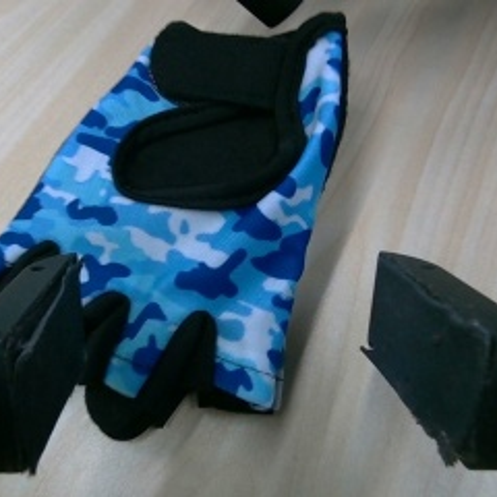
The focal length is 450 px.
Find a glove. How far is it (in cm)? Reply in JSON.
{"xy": [174, 193], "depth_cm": 11.8}
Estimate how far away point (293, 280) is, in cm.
10.8
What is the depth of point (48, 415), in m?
0.07
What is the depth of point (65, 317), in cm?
8.2
